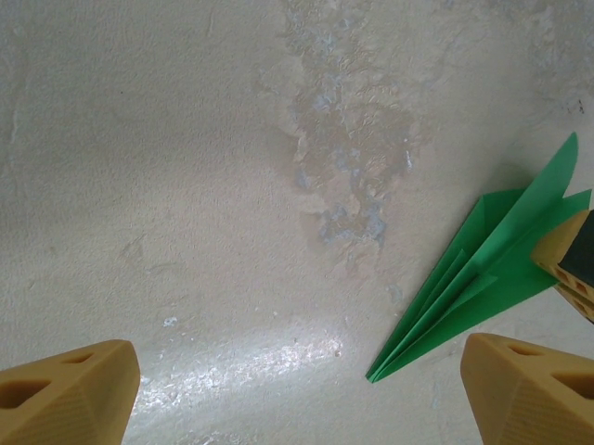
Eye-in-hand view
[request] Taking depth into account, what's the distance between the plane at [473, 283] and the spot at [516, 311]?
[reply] ~2.7 inches
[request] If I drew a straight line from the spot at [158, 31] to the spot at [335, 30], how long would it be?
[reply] ~3.4 inches
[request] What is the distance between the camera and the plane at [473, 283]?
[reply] ~9.1 inches
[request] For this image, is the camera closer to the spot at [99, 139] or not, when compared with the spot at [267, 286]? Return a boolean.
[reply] True
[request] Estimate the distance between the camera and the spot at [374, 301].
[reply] ~8.2 inches
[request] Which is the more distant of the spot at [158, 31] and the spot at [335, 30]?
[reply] The spot at [335, 30]
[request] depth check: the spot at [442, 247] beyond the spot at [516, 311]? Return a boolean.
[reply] False
